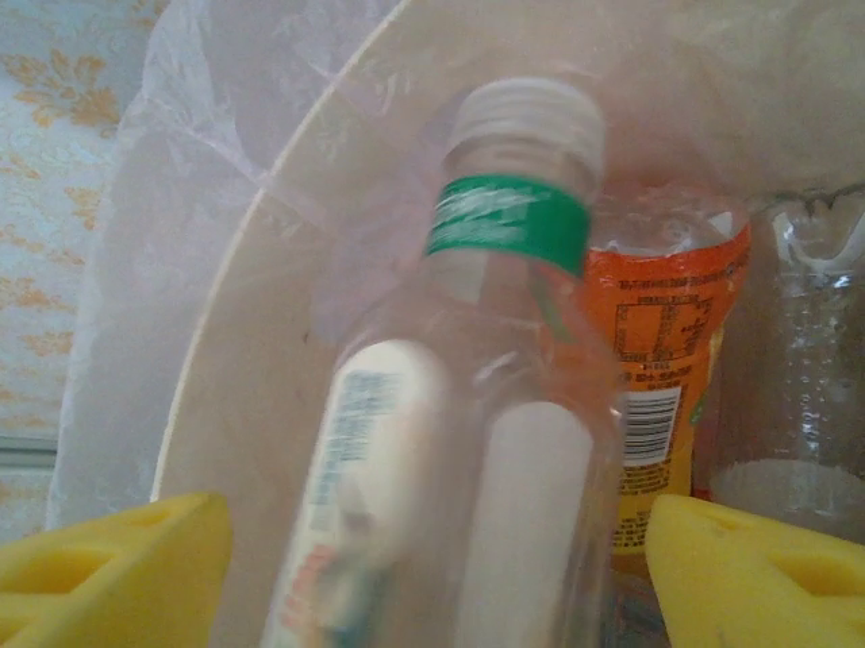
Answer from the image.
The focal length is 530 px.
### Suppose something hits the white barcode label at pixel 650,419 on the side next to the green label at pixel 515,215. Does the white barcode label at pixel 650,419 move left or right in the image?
right

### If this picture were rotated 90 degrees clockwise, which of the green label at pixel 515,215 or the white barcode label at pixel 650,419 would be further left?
the white barcode label

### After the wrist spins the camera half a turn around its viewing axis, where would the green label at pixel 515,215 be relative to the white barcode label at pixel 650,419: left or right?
right

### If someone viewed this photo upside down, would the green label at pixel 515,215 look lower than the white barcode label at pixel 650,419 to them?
yes

